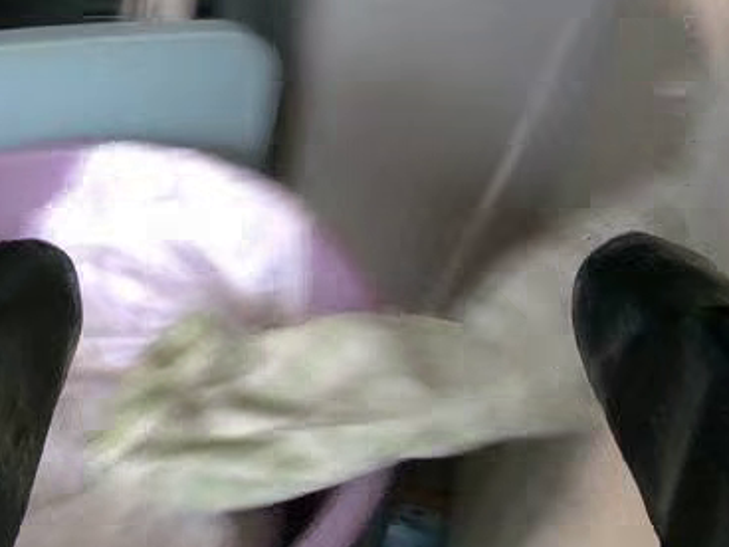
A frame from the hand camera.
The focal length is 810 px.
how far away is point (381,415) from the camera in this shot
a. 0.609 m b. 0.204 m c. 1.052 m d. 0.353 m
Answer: d
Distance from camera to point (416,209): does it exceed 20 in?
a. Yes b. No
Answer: a
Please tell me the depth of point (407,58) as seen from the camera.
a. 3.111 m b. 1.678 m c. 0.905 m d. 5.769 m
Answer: c
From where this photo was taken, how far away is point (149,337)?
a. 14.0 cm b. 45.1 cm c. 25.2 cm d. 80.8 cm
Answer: b
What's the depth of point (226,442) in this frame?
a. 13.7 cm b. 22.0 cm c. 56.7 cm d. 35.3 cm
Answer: d
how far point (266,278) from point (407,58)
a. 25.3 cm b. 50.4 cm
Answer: b
